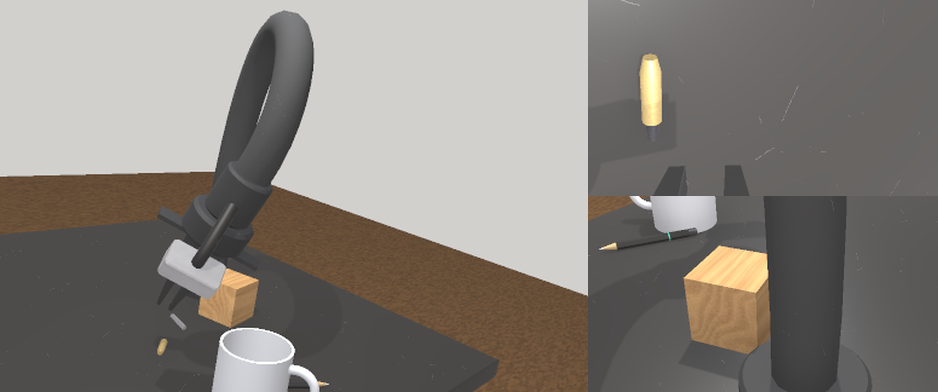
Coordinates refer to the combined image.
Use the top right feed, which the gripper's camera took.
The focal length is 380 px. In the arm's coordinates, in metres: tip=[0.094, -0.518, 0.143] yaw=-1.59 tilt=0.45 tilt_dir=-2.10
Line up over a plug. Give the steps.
Plug: pixel (651, 96)
Spot straight below the gripper: (660, 77)
Error right in the image ~ -0.005 m
Error up in the image ~ -0.007 m
Image right, in the arm's axes = (cos(yaw), sin(yaw)) = (cos(-1.59), sin(-1.59)) = (-0.019, -1.000)
Image up, in the arm's axes = (-sin(yaw), cos(yaw)) = (1.000, -0.019)
Move = error right * image right + error up * image up = -0.005 * (-0.019, -1.000) + (-0.007) * (1.000, -0.019) = (-0.007, 0.005) m
Target = tip + move = (0.094, -0.518) + (-0.007, 0.005) = (0.087, -0.513) m
Distance to move = sqrt((-0.007)**2 + 0.005**2) = 0.009 m
Lined up before moving (within 0.02 m)? 0.009 < 0.02, so yes
